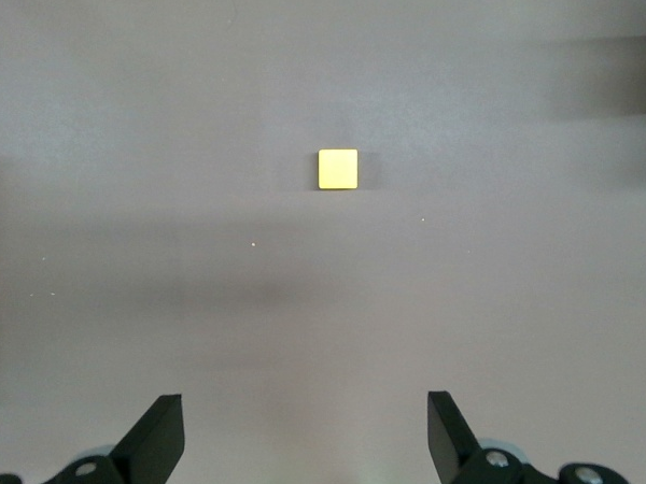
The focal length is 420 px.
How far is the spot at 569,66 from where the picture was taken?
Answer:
roughly 544 mm
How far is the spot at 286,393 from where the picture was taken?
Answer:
roughly 643 mm
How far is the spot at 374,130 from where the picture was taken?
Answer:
roughly 569 mm
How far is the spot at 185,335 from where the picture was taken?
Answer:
roughly 631 mm
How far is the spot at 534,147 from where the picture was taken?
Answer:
roughly 565 mm
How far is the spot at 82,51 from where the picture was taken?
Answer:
roughly 562 mm
